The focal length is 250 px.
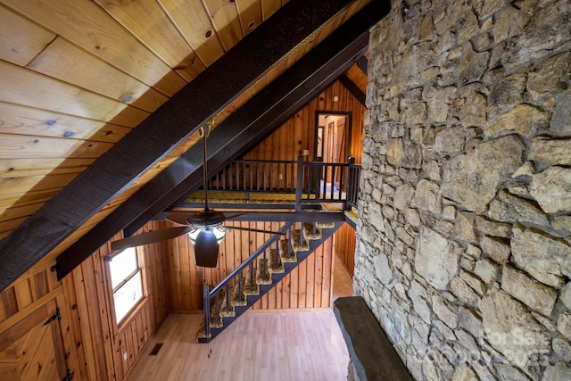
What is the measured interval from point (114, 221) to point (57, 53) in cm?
260

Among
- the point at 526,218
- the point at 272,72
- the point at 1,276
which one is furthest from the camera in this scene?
the point at 272,72

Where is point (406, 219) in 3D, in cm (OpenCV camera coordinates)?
(83, 20, 169)

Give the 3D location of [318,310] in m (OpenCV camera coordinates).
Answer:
(0.79, 2.90, 5.98)

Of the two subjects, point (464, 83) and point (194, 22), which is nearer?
point (194, 22)

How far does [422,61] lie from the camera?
5.03ft

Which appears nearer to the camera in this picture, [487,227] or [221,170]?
[487,227]

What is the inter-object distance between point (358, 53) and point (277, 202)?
287cm

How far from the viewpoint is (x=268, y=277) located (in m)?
4.98

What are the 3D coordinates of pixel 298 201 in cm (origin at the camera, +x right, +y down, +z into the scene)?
(21, 18, 409)

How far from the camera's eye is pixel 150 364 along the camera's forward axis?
4.38 meters

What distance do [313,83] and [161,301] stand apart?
538 cm

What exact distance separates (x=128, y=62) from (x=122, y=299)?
178 inches

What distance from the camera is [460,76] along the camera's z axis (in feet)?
4.07

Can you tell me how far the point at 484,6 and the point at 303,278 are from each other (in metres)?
5.70

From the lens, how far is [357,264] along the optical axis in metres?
2.54

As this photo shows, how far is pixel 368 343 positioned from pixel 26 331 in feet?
10.4

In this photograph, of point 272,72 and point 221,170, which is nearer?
point 272,72

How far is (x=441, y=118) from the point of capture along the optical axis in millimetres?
1370

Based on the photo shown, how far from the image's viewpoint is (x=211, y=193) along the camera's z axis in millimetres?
5203

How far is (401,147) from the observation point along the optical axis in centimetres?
174

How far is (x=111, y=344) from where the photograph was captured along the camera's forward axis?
12.2 feet

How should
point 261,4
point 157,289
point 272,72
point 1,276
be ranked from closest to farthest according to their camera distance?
point 261,4 < point 1,276 < point 272,72 < point 157,289
